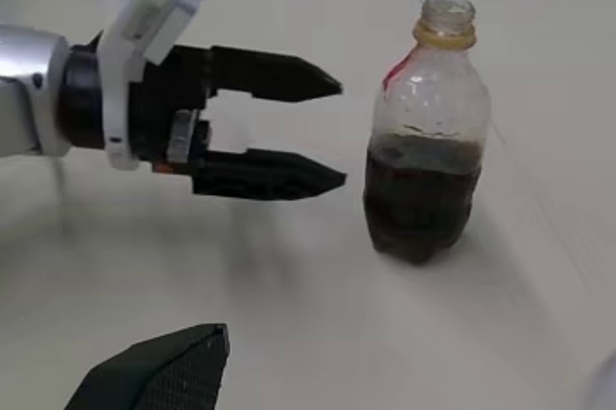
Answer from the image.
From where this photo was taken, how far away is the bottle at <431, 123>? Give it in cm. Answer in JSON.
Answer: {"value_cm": 36.2}
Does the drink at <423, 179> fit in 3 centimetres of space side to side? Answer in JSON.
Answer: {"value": false}
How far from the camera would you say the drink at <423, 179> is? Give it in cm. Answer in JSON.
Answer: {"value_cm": 38.2}
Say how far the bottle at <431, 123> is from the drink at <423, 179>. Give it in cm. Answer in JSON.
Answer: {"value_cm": 3.3}
